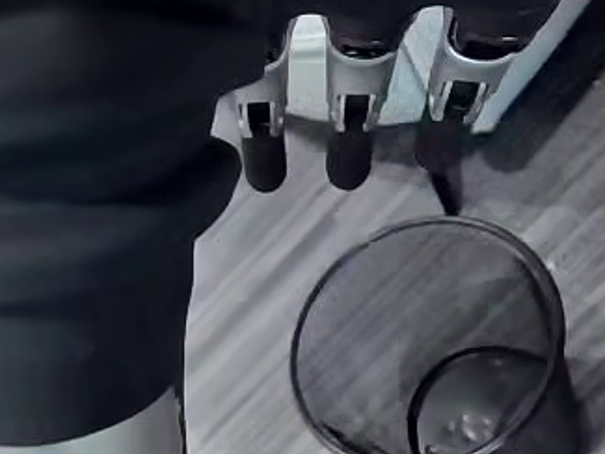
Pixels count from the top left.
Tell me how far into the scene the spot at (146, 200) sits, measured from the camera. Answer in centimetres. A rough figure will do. roughly 5 centimetres
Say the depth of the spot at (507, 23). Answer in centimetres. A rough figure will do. roughly 11 centimetres
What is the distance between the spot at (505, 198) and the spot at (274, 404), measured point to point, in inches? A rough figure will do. roughly 17 inches
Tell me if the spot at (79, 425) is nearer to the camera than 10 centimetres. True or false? true
